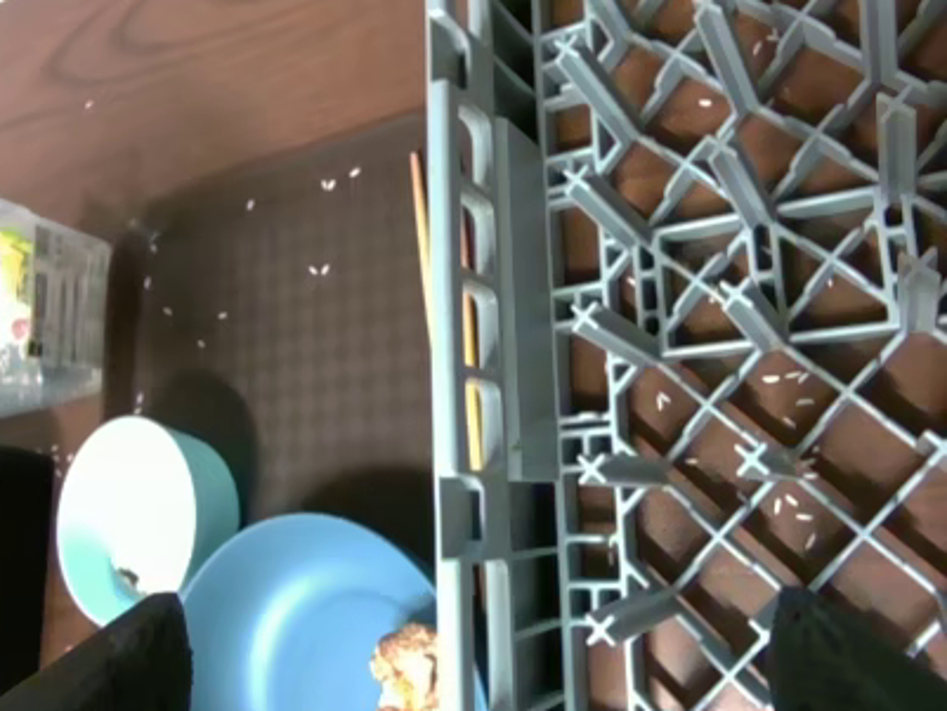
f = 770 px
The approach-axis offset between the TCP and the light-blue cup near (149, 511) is 0.317 meters.
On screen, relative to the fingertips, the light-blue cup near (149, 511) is higher.
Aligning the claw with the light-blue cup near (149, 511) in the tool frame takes 0.208 meters left and 0.200 meters down.
